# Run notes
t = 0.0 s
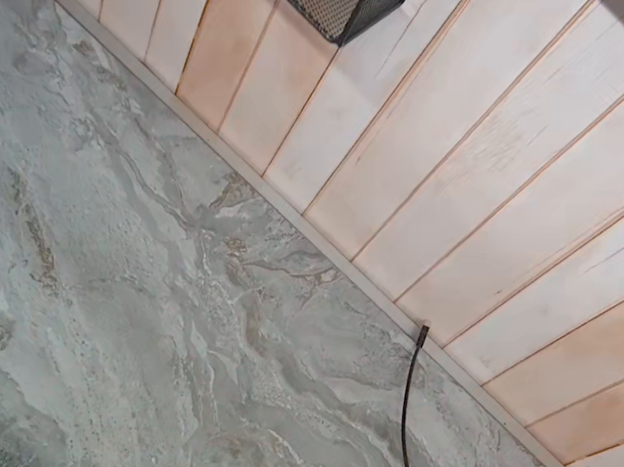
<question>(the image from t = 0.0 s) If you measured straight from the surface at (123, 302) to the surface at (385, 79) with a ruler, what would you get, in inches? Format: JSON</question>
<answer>{"answer_in": 12.1}</answer>
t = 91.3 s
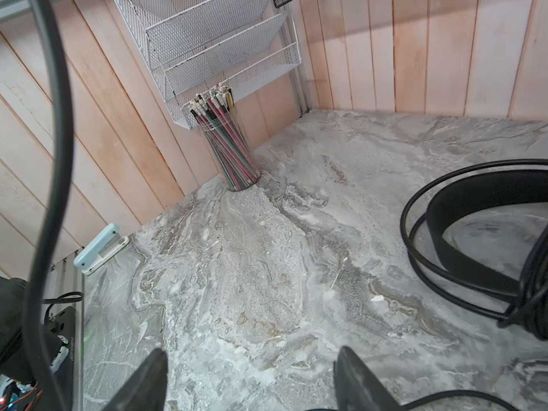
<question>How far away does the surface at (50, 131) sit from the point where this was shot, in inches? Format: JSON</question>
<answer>{"answer_in": 20.3}</answer>
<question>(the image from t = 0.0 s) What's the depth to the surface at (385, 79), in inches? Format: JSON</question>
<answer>{"answer_in": 21.0}</answer>
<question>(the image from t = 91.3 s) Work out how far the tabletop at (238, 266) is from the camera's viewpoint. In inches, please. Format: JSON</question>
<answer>{"answer_in": 15.3}</answer>
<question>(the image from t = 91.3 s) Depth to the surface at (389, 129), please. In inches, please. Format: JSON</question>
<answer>{"answer_in": 21.6}</answer>
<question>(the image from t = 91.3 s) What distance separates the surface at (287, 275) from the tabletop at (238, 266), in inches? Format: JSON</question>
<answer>{"answer_in": 3.2}</answer>
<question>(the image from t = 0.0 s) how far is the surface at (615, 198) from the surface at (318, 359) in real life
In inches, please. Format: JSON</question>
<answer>{"answer_in": 11.9}</answer>
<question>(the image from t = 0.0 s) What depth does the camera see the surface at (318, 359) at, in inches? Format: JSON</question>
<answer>{"answer_in": 21.3}</answer>
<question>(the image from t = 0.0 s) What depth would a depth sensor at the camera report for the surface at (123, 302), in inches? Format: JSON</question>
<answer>{"answer_in": 19.0}</answer>
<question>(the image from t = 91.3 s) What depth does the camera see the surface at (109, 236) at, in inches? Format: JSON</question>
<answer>{"answer_in": 20.3}</answer>
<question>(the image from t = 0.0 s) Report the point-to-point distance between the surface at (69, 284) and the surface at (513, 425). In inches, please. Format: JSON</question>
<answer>{"answer_in": 19.6}</answer>
